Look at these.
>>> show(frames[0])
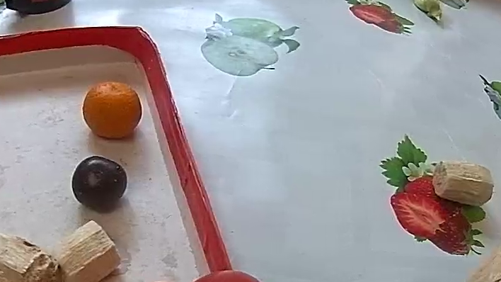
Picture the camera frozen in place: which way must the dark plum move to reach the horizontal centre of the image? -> Right.
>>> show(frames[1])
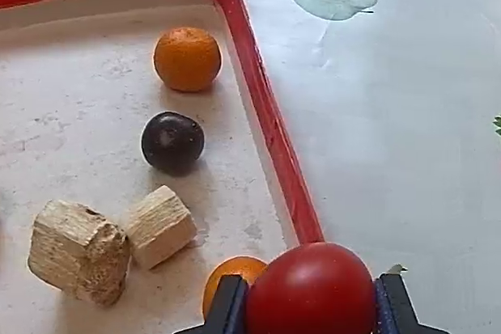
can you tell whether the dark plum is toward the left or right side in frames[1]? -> Left.
